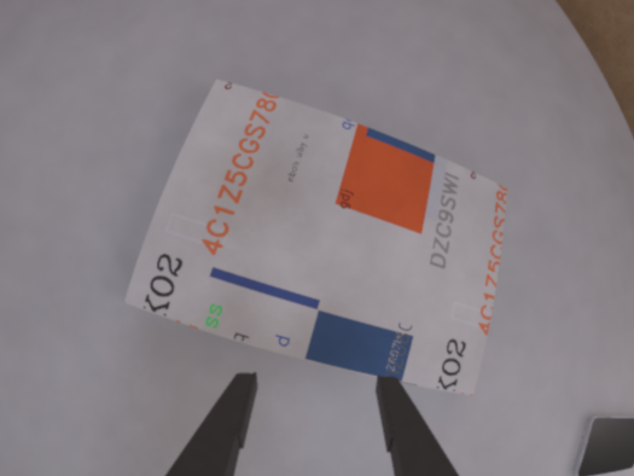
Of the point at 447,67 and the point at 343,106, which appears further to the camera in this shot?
the point at 447,67

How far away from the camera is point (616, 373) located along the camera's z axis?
0.265 meters

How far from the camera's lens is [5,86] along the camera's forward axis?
0.693 feet

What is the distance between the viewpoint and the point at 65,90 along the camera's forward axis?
22.2 cm

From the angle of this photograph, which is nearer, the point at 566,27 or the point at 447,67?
the point at 447,67

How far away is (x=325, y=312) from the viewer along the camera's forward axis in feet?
0.676

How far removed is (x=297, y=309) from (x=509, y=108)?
28.0 centimetres

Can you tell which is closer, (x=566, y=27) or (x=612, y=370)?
(x=612, y=370)

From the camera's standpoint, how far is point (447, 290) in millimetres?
224

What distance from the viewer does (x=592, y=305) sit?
27.2 centimetres

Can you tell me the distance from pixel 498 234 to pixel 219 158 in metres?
0.204

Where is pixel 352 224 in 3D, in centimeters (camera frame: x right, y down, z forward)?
(2.2, -0.9, 22.1)

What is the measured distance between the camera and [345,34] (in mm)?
279

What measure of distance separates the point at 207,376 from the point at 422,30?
0.352 metres

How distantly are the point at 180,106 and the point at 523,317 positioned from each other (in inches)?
12.41

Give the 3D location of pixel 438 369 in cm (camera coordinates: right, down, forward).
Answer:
(8.0, 8.5, 21.1)

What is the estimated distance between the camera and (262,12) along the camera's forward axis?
0.883 ft

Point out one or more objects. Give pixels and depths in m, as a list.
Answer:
- phone (609, 445): 0.237 m
- book (325, 243): 0.215 m
